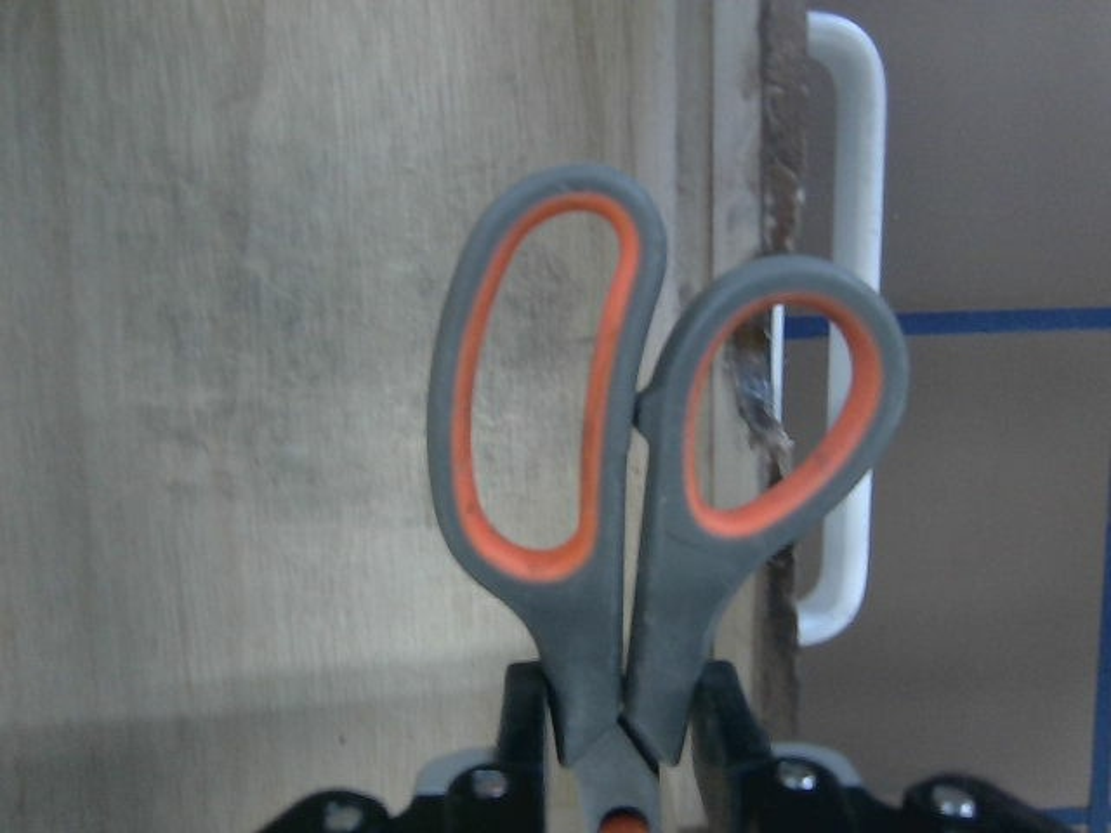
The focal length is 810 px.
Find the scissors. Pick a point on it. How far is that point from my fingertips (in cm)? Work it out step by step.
Where the fingertips would meet: pixel (618, 709), depth: about 16.0 cm
Scissors: pixel (618, 701), depth: about 14.5 cm
Ahead = object depth - fingertip depth = 14.5 - 16.0 = -1.5 cm
Right of the fingertips: about -0.1 cm
Down from the fingertips: about -0.7 cm
Distance = sqrt(ahead^2 + right^2 + down^2) = sqrt((-1.5)^2 + (-0.1)^2 + (-0.7)^2) = 1.7 cm
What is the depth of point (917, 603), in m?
0.376
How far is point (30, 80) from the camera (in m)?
0.210
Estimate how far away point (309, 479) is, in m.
0.233
